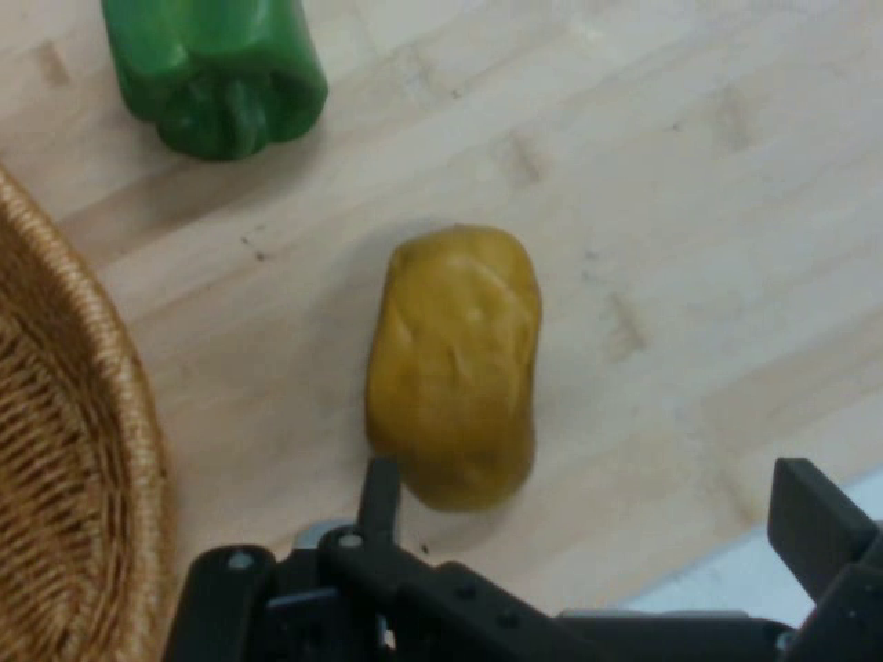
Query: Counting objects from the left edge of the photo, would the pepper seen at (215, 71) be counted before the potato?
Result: yes
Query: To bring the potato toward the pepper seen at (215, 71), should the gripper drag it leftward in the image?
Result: yes
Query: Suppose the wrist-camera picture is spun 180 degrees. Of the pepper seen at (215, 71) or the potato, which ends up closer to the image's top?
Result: the potato
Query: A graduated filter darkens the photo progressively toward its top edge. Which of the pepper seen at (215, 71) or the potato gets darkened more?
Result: the pepper
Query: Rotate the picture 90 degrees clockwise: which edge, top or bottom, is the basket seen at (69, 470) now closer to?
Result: top
